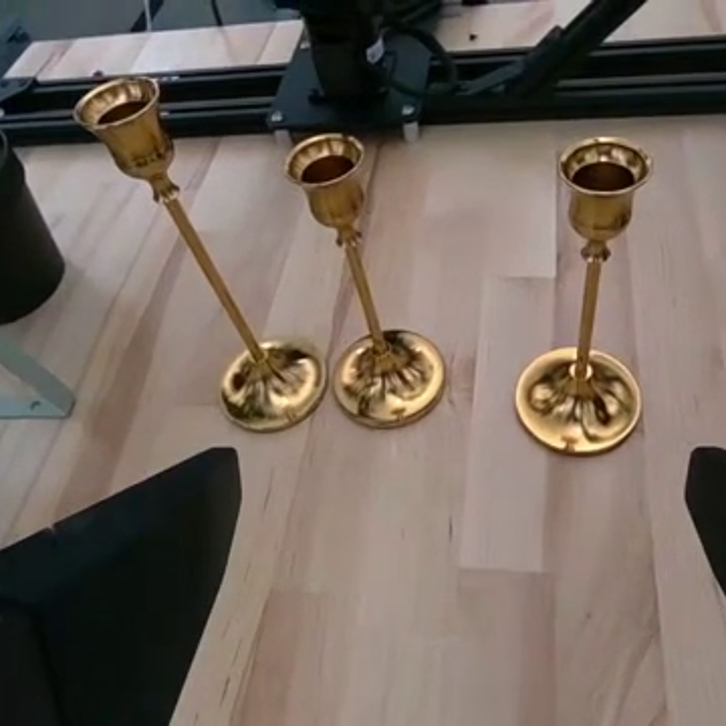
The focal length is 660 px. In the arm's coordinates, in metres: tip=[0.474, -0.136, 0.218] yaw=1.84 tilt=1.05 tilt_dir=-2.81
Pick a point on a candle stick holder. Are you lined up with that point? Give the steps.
Candle stick holder: at (273, 382)
Spot straight below the gripper: below the image
Error right in the image ≈ -0.114 m
Error up in the image ≈ 0.186 m
Image right, in the arm's axes = (cos(yaw), sin(yaw)) = (cos(1.84), sin(1.84)) = (-0.266, 0.964)
Image up, in the arm's axes = (-sin(yaw), cos(yaw)) = (-0.964, -0.266)
Move = error right · image right + error up · image up = -0.114 · (-0.266, 0.964) + 0.186 · (-0.964, -0.266) = (-0.149, -0.159) m
Target = tip + move = (0.474, -0.136) + (-0.149, -0.159) = (0.325, -0.295) m
Length of the move = √((-0.149)² + (-0.159)²) = 0.218 m
Lined up (within 0.02 m)? 0.218 ≥ 0.02, so no
